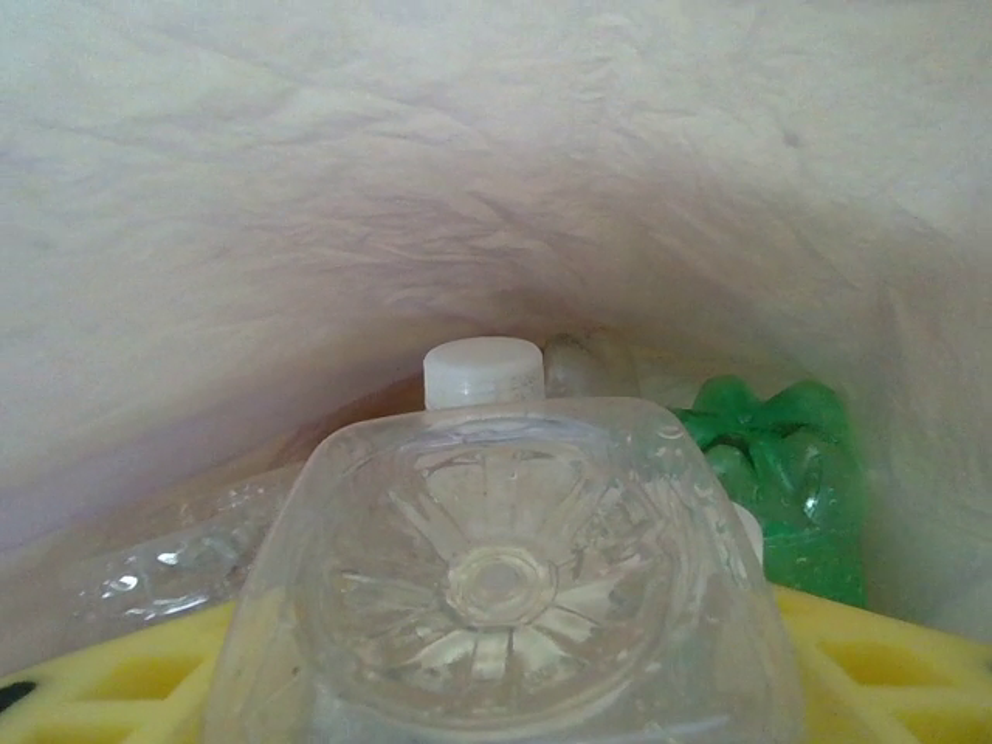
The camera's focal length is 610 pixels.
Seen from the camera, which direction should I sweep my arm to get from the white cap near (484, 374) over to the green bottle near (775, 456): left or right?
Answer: right
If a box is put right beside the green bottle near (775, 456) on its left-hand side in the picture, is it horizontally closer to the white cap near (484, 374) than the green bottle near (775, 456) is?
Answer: yes
